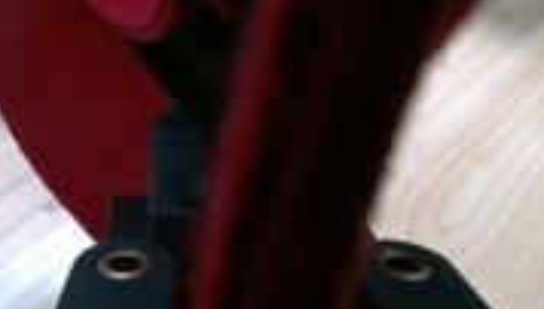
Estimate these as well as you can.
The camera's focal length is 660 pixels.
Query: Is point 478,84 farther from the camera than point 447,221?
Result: Yes.
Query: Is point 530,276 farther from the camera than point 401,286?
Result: Yes.
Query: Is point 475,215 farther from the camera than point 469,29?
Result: No.
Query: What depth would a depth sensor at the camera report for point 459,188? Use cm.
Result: About 27.7 centimeters.
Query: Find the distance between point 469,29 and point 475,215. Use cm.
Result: About 11.4 centimeters.
